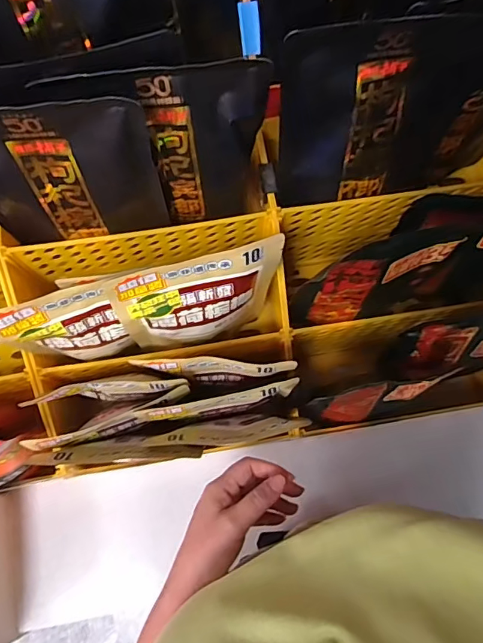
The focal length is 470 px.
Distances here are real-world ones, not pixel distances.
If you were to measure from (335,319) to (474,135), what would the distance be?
0.225 meters

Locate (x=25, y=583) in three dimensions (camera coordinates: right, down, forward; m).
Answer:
(-0.256, 0.311, 0.560)

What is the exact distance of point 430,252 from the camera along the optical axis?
1.329 ft

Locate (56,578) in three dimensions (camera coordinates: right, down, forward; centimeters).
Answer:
(-22.3, 30.9, 56.9)

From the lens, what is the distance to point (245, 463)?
1.456ft

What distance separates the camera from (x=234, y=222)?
0.443m

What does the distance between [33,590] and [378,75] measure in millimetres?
647

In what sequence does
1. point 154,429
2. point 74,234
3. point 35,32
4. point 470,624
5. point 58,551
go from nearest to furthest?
point 470,624, point 35,32, point 74,234, point 154,429, point 58,551

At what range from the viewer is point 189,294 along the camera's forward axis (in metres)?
0.409

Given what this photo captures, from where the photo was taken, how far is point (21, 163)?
34.2cm

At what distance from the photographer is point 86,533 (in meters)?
0.580

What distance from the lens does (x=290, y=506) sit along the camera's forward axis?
17.87 inches

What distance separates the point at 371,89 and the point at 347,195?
0.103m

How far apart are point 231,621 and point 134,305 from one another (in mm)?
242

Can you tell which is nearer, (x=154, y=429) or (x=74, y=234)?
(x=74, y=234)

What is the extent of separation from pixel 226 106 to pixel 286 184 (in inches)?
4.70

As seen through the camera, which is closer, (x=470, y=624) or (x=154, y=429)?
(x=470, y=624)

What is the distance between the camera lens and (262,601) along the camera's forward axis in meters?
0.295

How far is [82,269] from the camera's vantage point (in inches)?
19.12

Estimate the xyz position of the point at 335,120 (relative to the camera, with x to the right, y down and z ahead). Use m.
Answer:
(0.076, -0.163, 0.384)

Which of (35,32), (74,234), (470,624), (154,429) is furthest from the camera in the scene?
(154,429)

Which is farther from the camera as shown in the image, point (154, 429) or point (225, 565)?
point (154, 429)

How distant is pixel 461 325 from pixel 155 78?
1.093 feet
